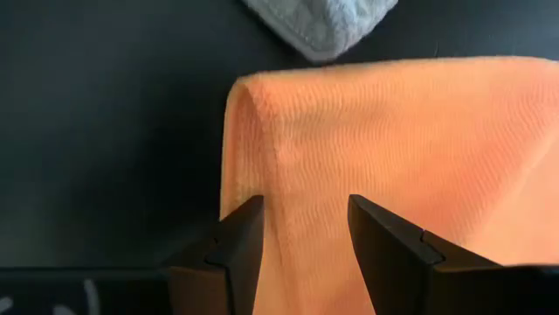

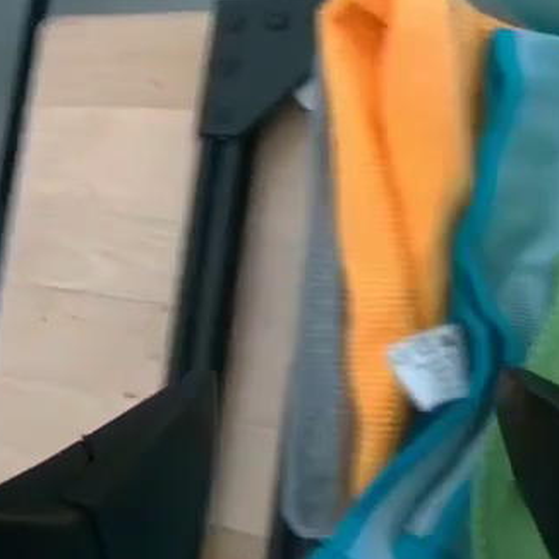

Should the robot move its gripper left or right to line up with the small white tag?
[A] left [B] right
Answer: [B] right
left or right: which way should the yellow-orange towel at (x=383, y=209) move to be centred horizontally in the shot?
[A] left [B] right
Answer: [A] left
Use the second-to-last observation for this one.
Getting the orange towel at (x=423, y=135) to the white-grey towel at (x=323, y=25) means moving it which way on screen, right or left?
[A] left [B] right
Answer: [A] left
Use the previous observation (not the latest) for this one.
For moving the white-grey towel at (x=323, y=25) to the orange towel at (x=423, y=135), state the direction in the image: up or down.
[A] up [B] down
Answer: [B] down
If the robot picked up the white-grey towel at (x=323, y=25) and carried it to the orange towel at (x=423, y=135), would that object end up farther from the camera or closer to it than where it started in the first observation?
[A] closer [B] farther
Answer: [B] farther
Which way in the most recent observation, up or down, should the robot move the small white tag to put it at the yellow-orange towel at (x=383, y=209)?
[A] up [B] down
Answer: [A] up
